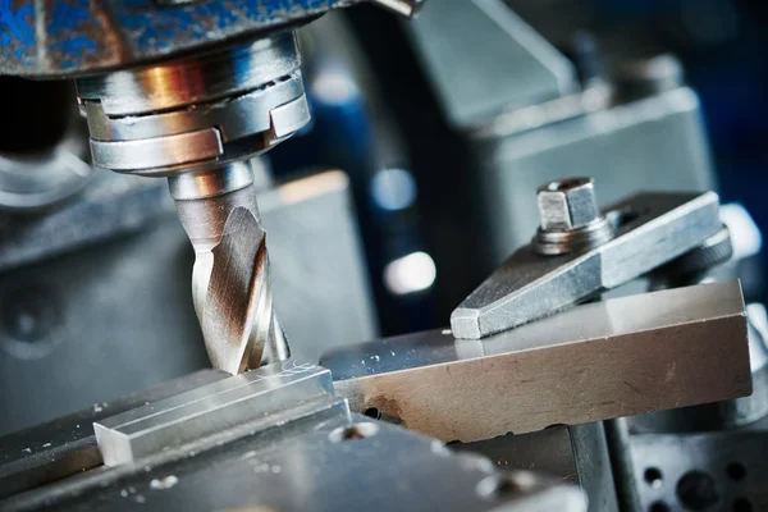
range the clamped metal bar at (584, 255) to the bolt hole at (506, 485): 5.7 inches
the metal workpiece at (560, 366) depth from viewpoint: 21.5 inches
lens-to-clamped metal bar at (584, 255) distance: 23.1 inches
the spot at (251, 36) range from camera: 19.9 inches
the spot at (699, 222) observed depth: 24.1 inches
